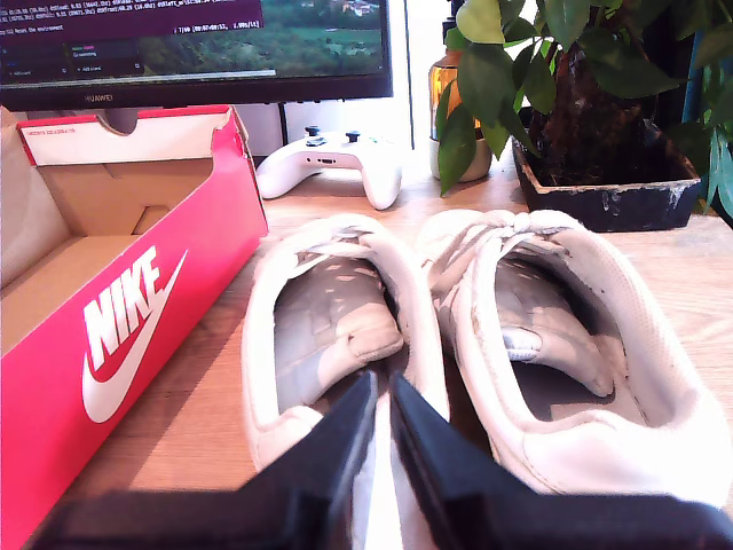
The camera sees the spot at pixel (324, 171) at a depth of 58.6 centimetres.
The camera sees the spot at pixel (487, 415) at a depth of 18.8 centimetres.
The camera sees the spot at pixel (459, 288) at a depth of 22.7 centimetres.
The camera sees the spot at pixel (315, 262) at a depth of 25.7 centimetres.
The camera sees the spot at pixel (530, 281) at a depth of 26.8 centimetres.
